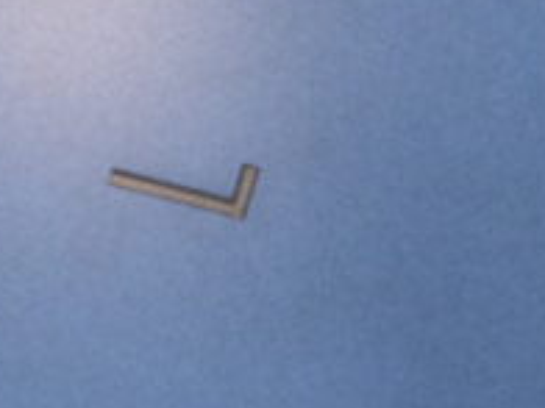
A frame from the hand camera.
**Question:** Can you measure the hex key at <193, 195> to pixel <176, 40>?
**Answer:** About 8.1 centimeters.

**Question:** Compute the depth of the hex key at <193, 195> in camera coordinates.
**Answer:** About 34.2 centimeters.

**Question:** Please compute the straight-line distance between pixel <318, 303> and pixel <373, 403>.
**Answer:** About 8.2 centimeters.

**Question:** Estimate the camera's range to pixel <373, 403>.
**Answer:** About 39.9 centimeters.

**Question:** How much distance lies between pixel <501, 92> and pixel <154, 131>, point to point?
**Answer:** About 18.9 centimeters.

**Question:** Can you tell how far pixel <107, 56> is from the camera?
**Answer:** About 32.6 centimeters.

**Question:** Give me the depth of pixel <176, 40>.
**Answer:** About 32.7 centimeters.

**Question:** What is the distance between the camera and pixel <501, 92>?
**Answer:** About 34.7 centimeters.

